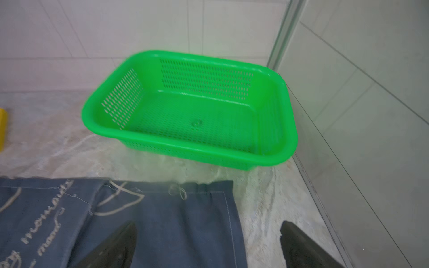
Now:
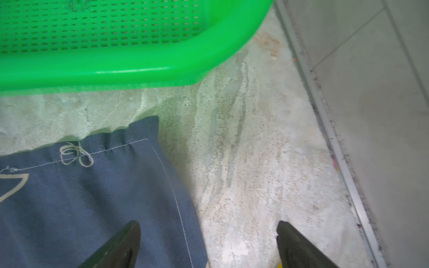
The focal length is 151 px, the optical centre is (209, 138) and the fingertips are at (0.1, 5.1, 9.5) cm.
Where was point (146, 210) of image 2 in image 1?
[214, 236]
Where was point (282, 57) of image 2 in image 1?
[293, 169]
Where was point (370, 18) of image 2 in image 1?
[333, 162]
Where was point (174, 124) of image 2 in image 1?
[234, 188]
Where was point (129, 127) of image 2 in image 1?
[211, 183]
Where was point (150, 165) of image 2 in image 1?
[218, 208]
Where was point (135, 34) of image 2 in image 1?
[220, 142]
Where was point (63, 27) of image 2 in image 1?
[186, 130]
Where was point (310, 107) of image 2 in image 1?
[312, 198]
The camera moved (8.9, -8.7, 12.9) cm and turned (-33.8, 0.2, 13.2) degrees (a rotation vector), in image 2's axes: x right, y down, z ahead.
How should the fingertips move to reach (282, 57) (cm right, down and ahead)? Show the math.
Match in image 1: (293, 169)
Lens distortion: small, but non-square pixels can throw off triangulation
Depth ≈ 17.9 cm
Right of the camera ≈ 8.7 cm
Down from the camera ≈ -9.0 cm
From the fingertips = (right, down, depth) - fingertips = (8.7, -9.0, 17.9) - (0.1, 5.1, 9.5) = (8.6, -14.1, 8.4) cm
Would closing now pinch that exact spot? no
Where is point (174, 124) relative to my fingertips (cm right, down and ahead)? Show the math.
Match in image 1: (234, 188)
Lens distortion: small
Without the rotation = (234, 188) rotated by (33.8, -0.2, -13.2) degrees = (234, 90)
Disparity in x = 234 - 174 = 60 px
Pixels from centre = 234 - 209 = 25 px
Depth = (focal length * move right - pixels from centre * move ahead) / disparity = (151 * 8.9 - 25 * 12.9) / 60 = (1343.9 - 322.5) / 60 = 1021.4 / 60 = 17.0 cm
Right of the camera = (x - centre x) * depth / focal length = (174 - 209) * 17.0 / 151 = -3.9 cm
Down from the camera = (y - centre y) * depth / focal length = (124 - 138) * 17.0 / 151 = -1.6 cm
From the fingertips = (right, down, depth) - fingertips = (-3.9, -1.6, 17.0) - (0.1, 5.1, 9.5) = (-4.0, -6.7, 7.5) cm
Would closing now pinch that exact spot? no
